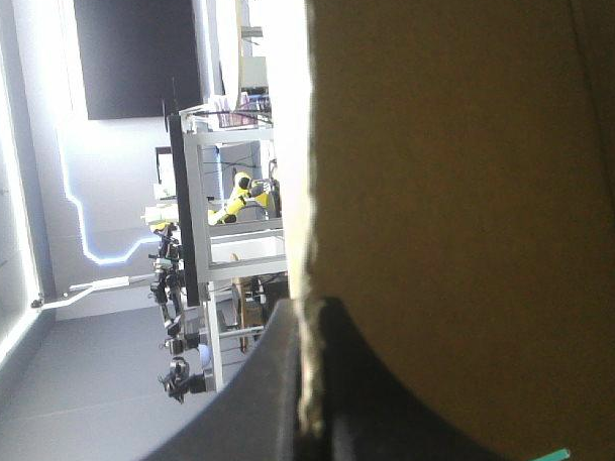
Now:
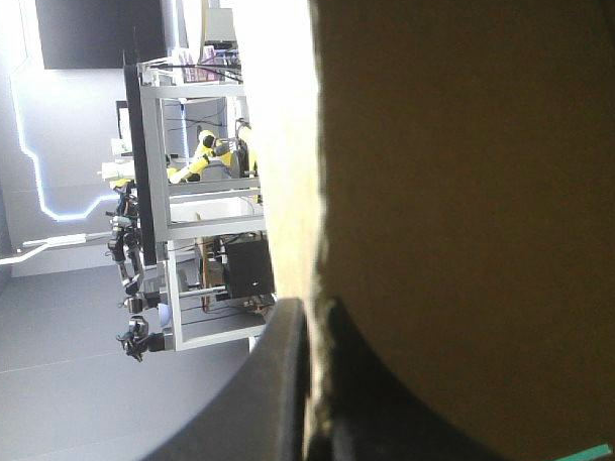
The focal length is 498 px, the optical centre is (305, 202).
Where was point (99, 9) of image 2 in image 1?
[139, 62]
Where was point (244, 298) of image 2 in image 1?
hidden
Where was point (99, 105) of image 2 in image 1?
[140, 152]
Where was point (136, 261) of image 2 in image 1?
[177, 303]
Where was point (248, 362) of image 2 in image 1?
on the gripper
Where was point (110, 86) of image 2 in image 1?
[150, 133]
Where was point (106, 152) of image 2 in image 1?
[147, 197]
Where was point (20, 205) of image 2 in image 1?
[65, 250]
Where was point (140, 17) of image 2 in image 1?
[178, 68]
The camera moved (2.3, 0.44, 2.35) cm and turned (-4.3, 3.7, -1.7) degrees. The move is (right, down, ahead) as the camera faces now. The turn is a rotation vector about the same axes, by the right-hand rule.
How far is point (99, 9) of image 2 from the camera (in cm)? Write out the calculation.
Match in image 1: (139, 62)
Lens distortion: small
Corrected for the turn = (139, 62) rotated by (4.3, -3.7, 1.7) degrees = (103, 11)
Parallax in x = 103 − 99 = 4 px, too small to triangulate
Depth ≈ 483.1 cm
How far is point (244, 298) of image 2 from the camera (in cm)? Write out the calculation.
Match in image 1: hidden, so can't triangulate
Depth ≈ 482.0 cm
